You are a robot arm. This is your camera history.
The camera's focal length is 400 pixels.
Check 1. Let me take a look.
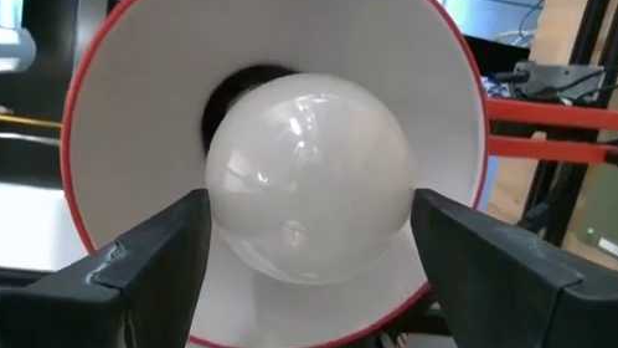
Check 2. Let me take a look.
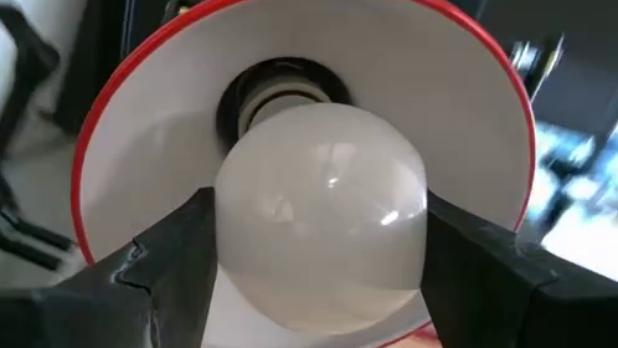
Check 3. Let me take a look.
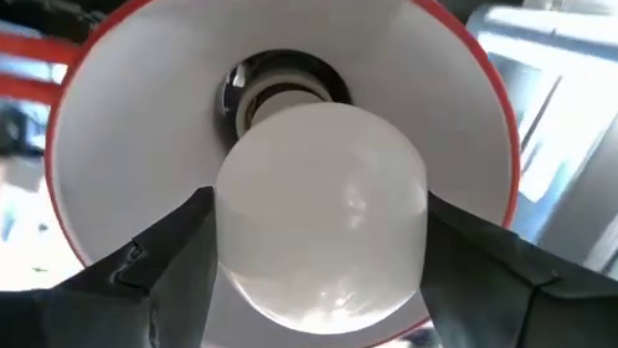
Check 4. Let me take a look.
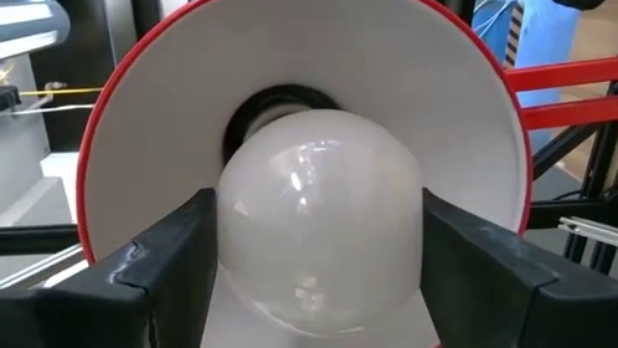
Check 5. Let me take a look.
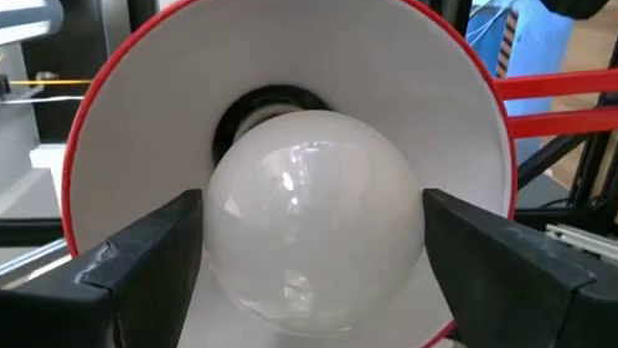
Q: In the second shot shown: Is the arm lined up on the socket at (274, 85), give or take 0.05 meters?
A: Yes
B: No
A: A: Yes
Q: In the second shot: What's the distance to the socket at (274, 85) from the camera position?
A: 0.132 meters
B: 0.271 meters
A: A: 0.132 meters
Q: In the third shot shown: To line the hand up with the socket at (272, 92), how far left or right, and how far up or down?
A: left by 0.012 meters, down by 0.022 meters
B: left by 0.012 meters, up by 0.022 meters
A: B: left by 0.012 meters, up by 0.022 meters
